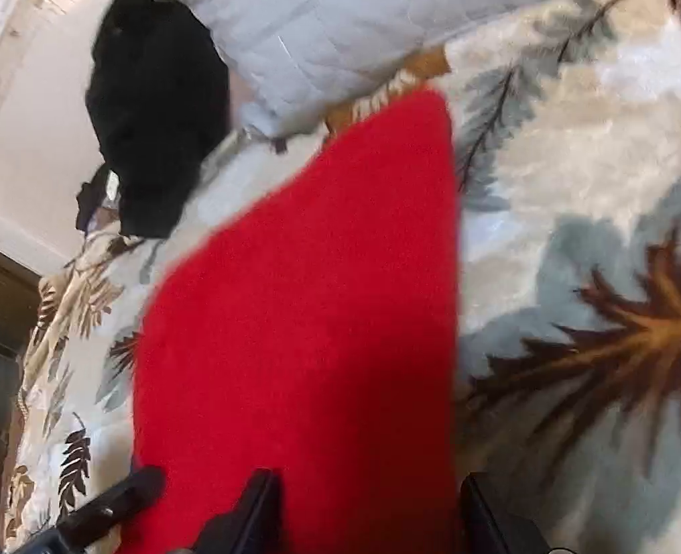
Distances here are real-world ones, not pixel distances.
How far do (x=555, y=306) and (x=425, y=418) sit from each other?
0.231 feet

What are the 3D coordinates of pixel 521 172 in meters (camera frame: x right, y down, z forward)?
(0.097, -0.061, 0.208)

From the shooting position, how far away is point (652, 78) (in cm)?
17.1

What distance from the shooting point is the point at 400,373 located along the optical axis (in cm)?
14.7

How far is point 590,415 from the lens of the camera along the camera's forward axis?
11.6cm

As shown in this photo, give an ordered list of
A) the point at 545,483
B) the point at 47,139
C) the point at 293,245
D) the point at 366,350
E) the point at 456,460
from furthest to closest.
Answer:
1. the point at 47,139
2. the point at 293,245
3. the point at 366,350
4. the point at 456,460
5. the point at 545,483

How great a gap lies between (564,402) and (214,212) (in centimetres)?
38.4

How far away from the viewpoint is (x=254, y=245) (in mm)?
236

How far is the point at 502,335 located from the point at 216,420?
13.2cm

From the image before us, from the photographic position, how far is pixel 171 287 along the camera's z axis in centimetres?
26.2

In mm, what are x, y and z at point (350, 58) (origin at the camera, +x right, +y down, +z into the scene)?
(5, -192, 324)

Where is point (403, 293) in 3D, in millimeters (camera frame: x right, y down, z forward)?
(26, 7, 169)

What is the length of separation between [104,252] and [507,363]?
0.596 m

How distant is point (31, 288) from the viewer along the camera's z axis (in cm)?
110.1

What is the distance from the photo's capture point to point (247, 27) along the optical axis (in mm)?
344

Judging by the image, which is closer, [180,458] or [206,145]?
[180,458]

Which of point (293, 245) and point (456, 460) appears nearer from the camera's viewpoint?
point (456, 460)

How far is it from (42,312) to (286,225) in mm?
747

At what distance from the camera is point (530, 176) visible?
20.3 centimetres

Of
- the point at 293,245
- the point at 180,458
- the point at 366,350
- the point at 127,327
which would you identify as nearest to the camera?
the point at 366,350

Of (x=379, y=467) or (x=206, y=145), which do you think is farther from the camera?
(x=206, y=145)

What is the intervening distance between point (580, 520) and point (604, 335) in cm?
6.8

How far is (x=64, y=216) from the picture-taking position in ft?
3.422
